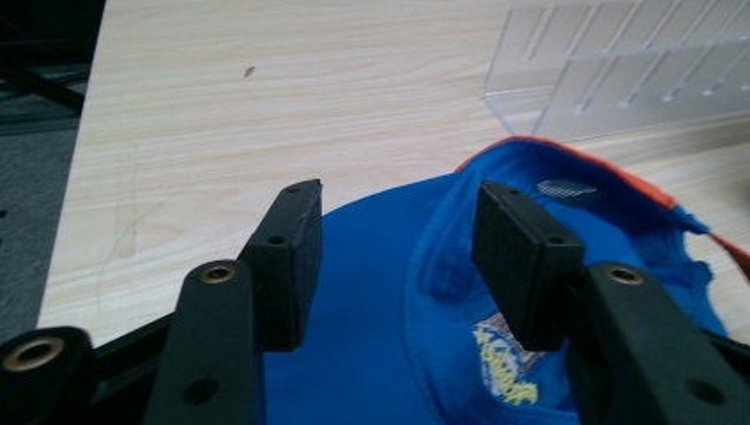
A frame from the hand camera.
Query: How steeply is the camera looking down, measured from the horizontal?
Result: Around 51 degrees.
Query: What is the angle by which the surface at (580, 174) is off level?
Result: Around 70 degrees.
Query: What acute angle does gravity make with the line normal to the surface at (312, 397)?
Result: Around 17 degrees.
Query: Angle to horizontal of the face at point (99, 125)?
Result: Around 0 degrees.
